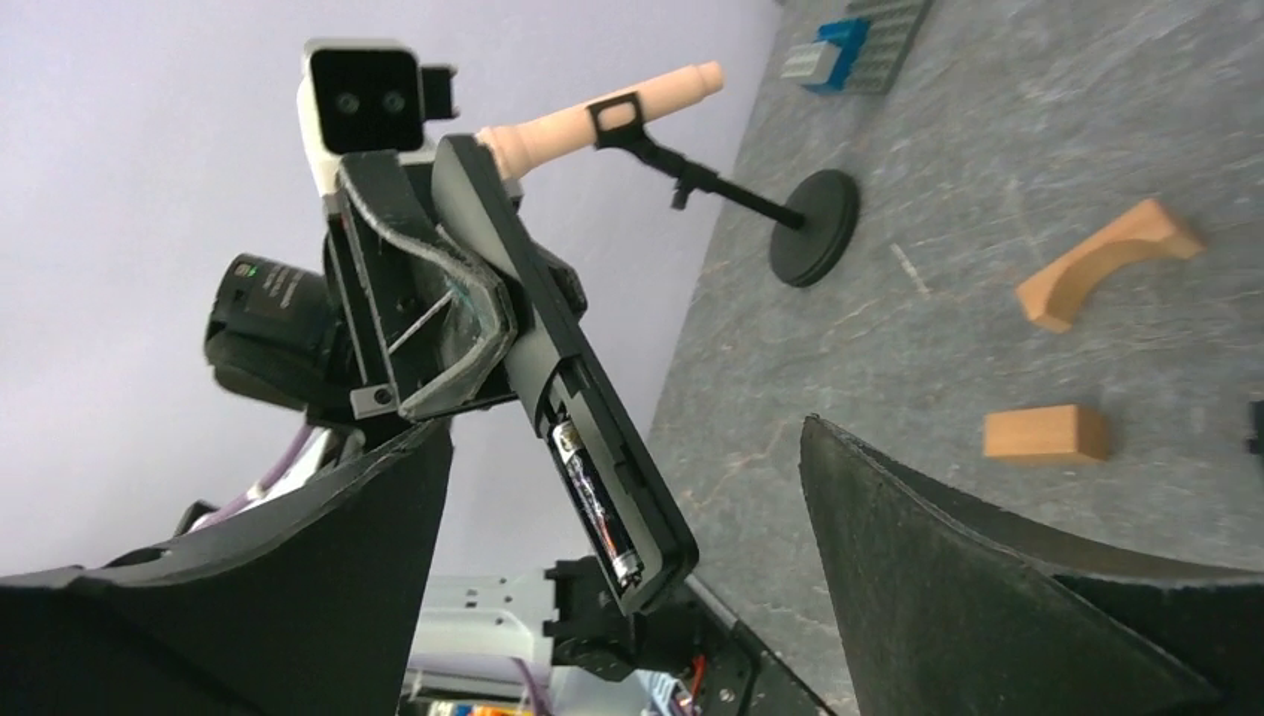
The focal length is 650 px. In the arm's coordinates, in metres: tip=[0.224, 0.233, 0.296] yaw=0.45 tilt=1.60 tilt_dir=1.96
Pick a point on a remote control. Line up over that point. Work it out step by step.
Remote control: at (570, 391)
Spot straight below the gripper: (622, 433)
Error right in the image ~ -0.004 m
Error up in the image ~ 0.012 m
Image right, in the arm's axes = (cos(yaw), sin(yaw)) = (cos(0.45), sin(0.45)) = (0.900, 0.435)
Image up, in the arm's axes = (-sin(yaw), cos(yaw)) = (-0.435, 0.900)
Move = error right * image right + error up * image up = -0.004 * (0.900, 0.435) + 0.012 * (-0.435, 0.900) = (-0.009, 0.009) m
New position = tip + move = (0.224, 0.233) + (-0.009, 0.009) = (0.215, 0.242) m
Length of the move = sqrt((-0.009)**2 + 0.009**2) = 0.013 m
Lined up before moving (within 0.02 m)? 0.013 < 0.02, so yes
